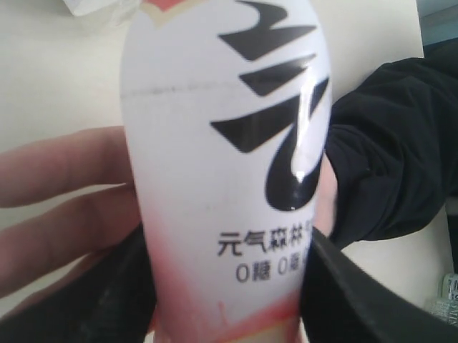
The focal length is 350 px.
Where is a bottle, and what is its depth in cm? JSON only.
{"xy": [226, 99], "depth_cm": 7.3}
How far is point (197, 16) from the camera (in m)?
0.075
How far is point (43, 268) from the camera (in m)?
0.108
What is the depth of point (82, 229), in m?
0.117
